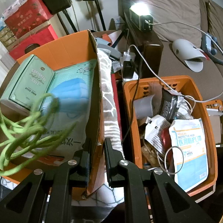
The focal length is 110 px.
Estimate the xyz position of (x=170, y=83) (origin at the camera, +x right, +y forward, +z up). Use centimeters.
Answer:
(18.7, 31.3, 8.7)

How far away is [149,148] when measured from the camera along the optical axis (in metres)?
0.26

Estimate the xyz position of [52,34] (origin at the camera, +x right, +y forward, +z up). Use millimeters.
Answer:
(-315, 454, 440)

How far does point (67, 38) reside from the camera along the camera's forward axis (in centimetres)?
21.2

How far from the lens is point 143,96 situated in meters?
0.35

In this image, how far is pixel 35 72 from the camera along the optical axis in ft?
0.64

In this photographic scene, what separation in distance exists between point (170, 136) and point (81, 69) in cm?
25.1

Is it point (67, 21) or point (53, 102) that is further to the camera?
point (67, 21)

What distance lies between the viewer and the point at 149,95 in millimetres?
332

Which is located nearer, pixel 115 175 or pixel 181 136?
pixel 115 175

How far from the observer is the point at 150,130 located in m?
0.25

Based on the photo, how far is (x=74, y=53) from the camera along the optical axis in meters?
0.25

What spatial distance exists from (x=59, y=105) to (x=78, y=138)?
8.1cm

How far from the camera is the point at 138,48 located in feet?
1.19

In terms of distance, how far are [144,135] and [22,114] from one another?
30.3 cm

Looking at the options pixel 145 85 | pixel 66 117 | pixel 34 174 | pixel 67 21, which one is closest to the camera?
pixel 34 174

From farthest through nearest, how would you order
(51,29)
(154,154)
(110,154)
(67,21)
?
(67,21) > (51,29) > (154,154) > (110,154)

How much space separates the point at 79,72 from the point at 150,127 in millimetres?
210

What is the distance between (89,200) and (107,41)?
0.72 m

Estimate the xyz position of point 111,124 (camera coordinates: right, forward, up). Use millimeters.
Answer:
(0, 201, -24)

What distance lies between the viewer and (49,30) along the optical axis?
0.42 metres

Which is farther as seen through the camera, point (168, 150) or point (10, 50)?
point (10, 50)

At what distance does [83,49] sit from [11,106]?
0.22 metres
